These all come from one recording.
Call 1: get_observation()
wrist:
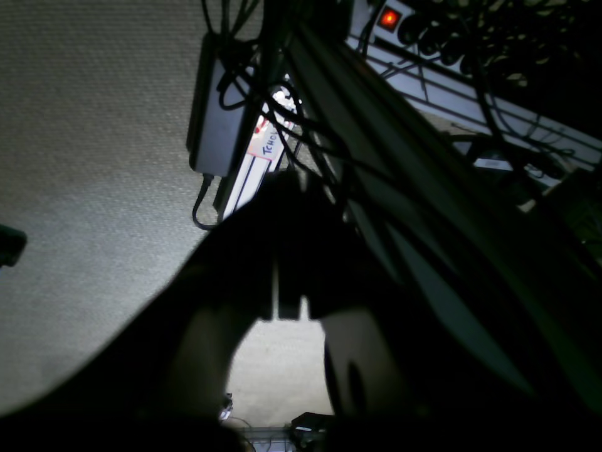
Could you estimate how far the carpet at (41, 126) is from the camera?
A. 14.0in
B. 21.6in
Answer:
B
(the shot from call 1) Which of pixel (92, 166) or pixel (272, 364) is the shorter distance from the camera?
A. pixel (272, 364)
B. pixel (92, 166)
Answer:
B
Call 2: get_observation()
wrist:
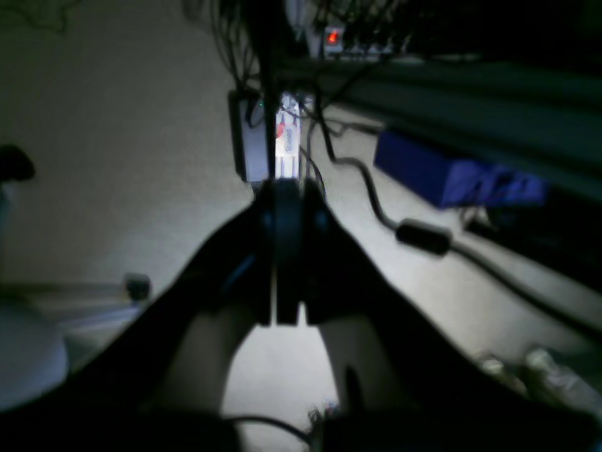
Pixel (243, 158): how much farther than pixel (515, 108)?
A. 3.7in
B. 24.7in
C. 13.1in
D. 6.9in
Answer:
B
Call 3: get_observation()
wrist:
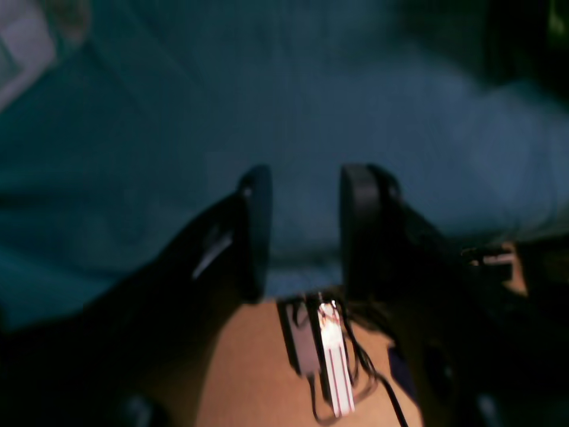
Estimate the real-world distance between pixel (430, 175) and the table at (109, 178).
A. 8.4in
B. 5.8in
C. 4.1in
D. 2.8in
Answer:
A
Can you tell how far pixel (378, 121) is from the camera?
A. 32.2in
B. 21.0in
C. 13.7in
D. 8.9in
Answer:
D
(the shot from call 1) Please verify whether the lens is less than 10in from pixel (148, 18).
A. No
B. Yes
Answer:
A
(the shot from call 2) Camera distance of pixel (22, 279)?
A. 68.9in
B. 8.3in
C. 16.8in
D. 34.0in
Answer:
D
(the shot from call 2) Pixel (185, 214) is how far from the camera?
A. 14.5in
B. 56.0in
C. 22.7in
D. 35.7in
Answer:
D
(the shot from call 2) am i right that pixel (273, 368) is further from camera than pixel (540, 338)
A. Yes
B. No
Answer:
B
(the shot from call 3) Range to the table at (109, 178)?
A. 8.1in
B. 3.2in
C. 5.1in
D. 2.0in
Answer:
A
